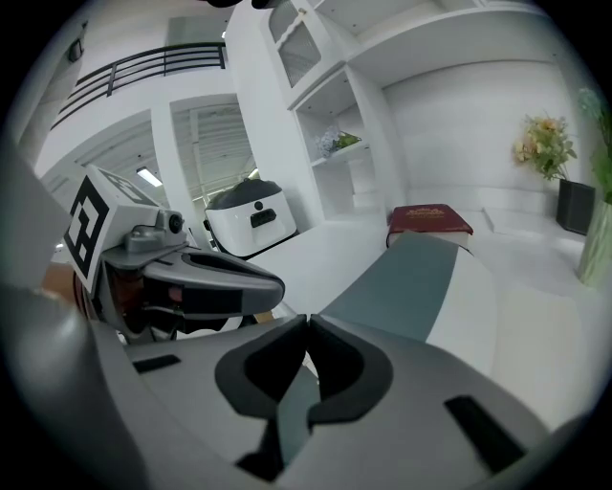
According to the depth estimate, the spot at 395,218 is 12.4 inches from the camera.
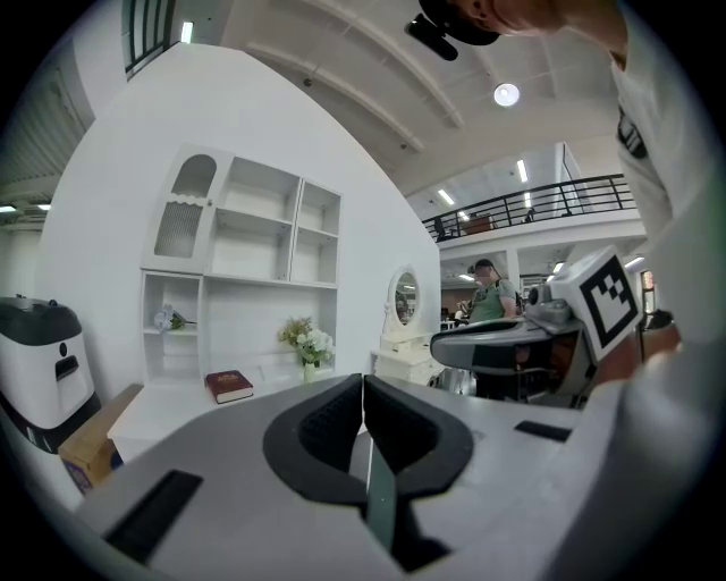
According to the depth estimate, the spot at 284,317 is 41.1 inches from the camera.
